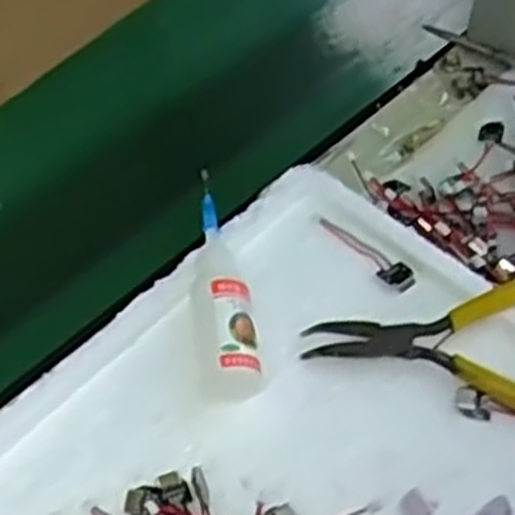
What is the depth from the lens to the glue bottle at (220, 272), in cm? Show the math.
Edge pixels: (201, 168), (239, 400)
Real size across the view ≈ 9.5 cm
Size in pixels = √((239 − 201)² + (400 − 168)²) = 235 px
Focal length ≈ 910 px
Depth = focal length × real size / size in pixels = 910 × 9.5 / 235 = 36.8 cm
